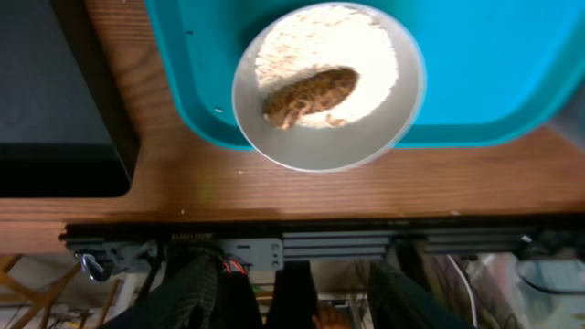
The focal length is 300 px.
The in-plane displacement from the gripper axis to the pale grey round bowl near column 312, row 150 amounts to 0.015 m to the right and 0.021 m down.
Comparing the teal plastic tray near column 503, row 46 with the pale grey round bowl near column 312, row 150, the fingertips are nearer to the pale grey round bowl.
